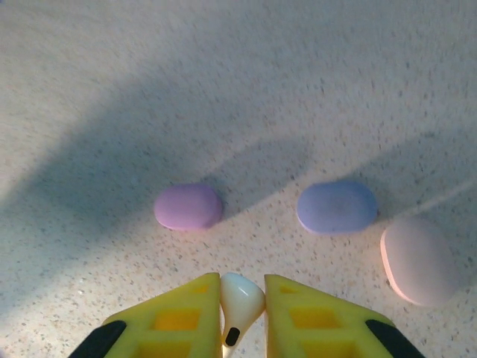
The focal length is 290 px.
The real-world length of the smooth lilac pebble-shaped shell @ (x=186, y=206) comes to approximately 0.062 m.
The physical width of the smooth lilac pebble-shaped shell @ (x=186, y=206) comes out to 0.040 m.
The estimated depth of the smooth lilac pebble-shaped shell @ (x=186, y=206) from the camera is 0.252 m.
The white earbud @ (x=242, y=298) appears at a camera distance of 0.086 m.
